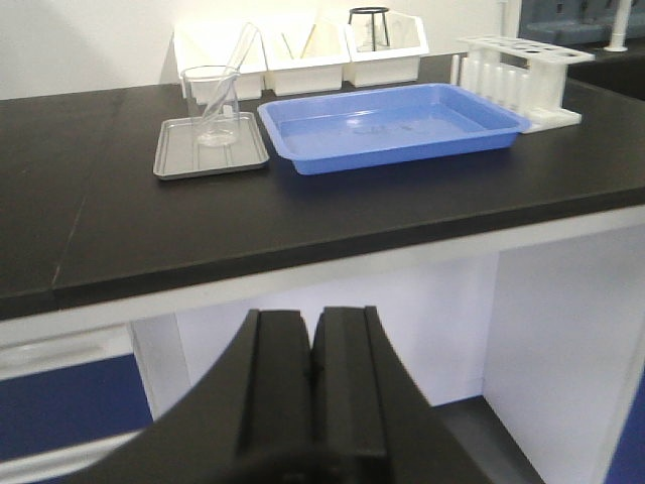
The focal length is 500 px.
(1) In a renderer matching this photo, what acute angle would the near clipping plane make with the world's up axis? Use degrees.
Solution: 32
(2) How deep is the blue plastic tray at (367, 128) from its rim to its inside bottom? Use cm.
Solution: 3.1
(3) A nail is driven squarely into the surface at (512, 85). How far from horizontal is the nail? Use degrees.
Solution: 17
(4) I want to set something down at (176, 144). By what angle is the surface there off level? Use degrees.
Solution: 1
